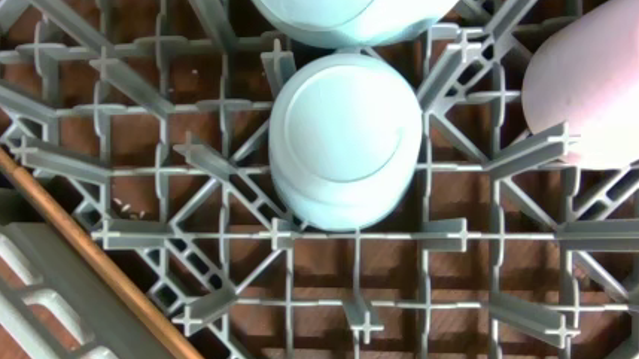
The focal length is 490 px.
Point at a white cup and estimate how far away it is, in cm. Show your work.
Location: (346, 134)
Opposite edges: (270, 142), (420, 142)
Size in the image = 420 − 270 = 150 px
Real size ≈ 5.6 cm
Depth = focal length × real size / size in the image = 490 × 5.6 / 150 = 18.3 cm
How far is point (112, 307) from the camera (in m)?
0.270
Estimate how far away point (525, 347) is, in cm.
27.5
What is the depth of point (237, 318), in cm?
29.7
